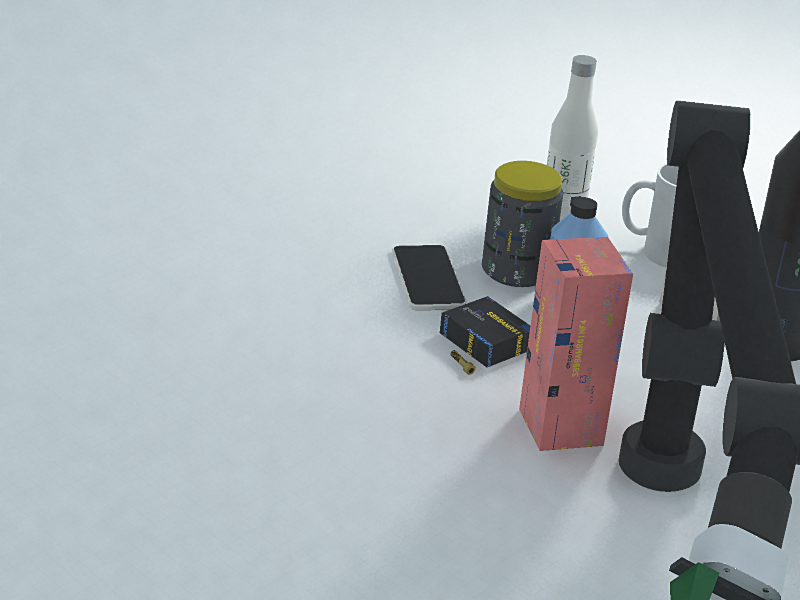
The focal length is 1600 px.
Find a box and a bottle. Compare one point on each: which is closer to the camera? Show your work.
Box: at (574, 342), depth ≈ 160.5 cm
Bottle: at (575, 134), depth ≈ 200.7 cm
Depths: 160.5 < 200.7
Closer: box
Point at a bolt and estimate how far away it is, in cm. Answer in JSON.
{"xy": [463, 363], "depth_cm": 178.6}
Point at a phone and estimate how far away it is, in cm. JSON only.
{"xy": [428, 277], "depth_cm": 194.3}
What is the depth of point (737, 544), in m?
1.213
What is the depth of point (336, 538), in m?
1.528
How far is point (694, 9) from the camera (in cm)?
281.7
